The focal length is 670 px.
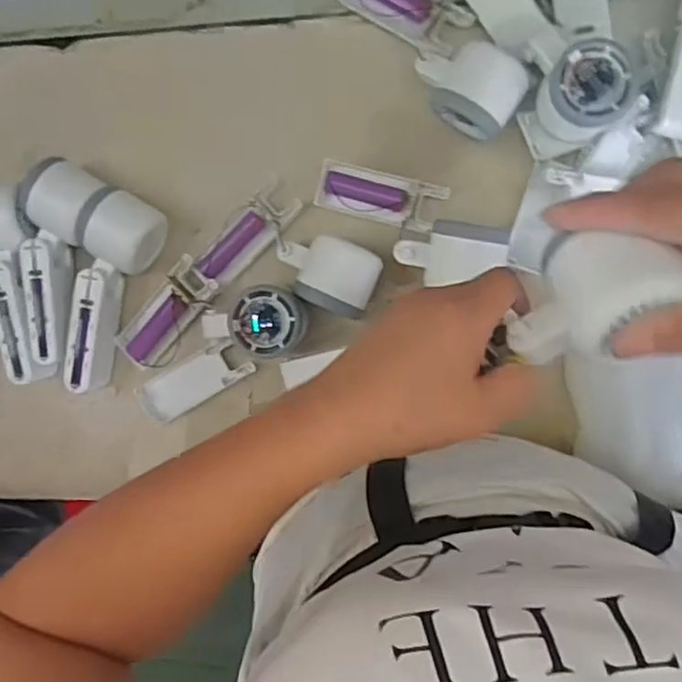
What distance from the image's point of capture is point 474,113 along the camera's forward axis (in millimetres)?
496

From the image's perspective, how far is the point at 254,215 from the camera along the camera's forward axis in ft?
1.798

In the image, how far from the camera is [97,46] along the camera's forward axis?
560 millimetres

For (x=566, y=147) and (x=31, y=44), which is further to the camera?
(x=31, y=44)

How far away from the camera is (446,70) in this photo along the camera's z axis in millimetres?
499

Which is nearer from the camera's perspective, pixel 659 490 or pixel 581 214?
pixel 581 214

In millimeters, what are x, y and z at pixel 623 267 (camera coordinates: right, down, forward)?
(116, -30, 274)

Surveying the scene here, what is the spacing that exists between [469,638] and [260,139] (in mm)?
456

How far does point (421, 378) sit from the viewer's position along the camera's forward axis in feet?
0.956

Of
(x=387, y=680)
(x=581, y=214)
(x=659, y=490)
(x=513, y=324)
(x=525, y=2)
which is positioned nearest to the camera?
(x=387, y=680)

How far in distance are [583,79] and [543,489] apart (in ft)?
0.920

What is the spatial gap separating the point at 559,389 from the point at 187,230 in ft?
1.107

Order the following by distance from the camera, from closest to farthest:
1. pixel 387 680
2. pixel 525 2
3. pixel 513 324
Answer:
pixel 387 680 → pixel 513 324 → pixel 525 2

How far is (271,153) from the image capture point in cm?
56.5

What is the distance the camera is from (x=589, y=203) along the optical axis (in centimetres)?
28.0

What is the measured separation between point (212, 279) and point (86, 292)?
0.102 m

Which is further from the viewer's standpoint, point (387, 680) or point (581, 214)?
point (581, 214)

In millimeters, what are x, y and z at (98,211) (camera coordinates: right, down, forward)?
(-188, -100, 516)

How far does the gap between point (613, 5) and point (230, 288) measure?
368mm

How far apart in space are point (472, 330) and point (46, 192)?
400 mm

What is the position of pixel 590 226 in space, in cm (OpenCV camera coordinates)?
(10.5, -4.8, 28.1)

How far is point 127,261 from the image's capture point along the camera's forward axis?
0.540 metres

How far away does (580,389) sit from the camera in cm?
52.9
